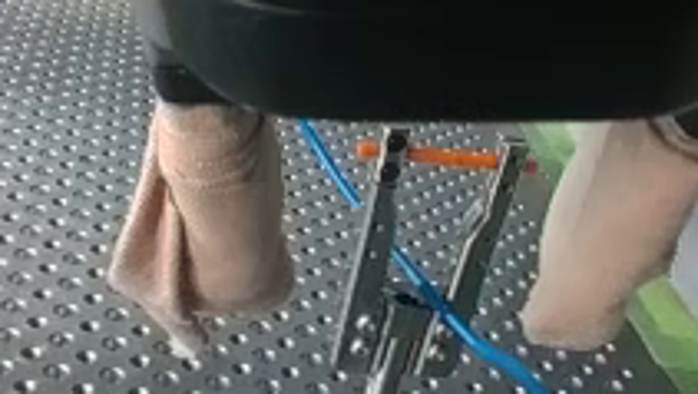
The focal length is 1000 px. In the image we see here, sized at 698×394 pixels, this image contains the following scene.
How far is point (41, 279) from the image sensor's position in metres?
0.42

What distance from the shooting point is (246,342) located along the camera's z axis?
41.4cm

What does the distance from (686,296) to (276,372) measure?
0.855ft

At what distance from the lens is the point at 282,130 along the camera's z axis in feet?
2.03

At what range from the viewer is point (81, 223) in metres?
0.47

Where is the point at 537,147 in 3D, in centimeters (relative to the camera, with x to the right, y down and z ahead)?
(13.1, -3.4, 69.5)

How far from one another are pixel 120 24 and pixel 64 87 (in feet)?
0.44

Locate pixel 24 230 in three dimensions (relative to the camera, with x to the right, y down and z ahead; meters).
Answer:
(-0.147, 0.015, 0.458)

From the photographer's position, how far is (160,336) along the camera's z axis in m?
0.41

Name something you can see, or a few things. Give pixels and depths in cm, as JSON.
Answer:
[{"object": "clip post", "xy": [365, 283], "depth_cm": 22.6}]

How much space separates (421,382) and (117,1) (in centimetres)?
46.6

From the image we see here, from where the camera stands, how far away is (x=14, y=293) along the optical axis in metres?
0.41

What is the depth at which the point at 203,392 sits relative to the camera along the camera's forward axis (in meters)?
0.38

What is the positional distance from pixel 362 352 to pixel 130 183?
30.8cm

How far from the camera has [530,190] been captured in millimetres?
626
